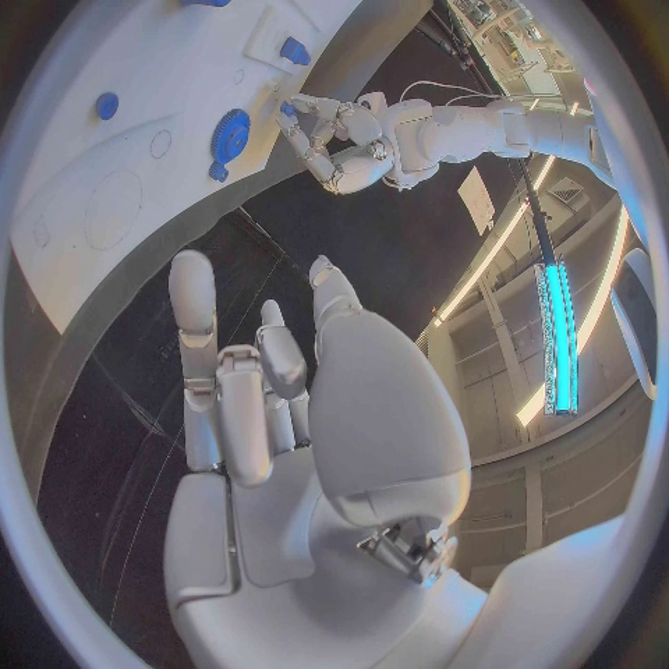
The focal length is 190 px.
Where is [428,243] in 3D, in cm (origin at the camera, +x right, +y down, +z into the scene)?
(57.8, -41.7, 94.4)

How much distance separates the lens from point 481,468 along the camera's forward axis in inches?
53.21

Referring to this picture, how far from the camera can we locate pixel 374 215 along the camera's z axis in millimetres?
890

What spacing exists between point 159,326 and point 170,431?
0.30m

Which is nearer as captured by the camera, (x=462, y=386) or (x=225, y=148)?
(x=225, y=148)

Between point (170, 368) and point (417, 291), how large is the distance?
1257 millimetres

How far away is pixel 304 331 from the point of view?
91.8 centimetres

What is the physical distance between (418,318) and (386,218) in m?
0.54

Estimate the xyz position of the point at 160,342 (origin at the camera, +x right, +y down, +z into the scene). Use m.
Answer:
(-0.607, 0.025, 0.526)

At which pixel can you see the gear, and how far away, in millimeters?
(229, 141), 160 millimeters

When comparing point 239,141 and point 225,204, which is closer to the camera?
point 239,141

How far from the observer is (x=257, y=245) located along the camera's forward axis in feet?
2.79

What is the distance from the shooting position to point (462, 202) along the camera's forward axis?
841 mm

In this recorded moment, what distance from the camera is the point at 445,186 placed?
0.82 meters

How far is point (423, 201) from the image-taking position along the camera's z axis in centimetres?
85.7

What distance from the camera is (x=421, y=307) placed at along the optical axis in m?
1.09

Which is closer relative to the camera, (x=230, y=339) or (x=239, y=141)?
(x=239, y=141)

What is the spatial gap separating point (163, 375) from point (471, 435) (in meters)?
3.15
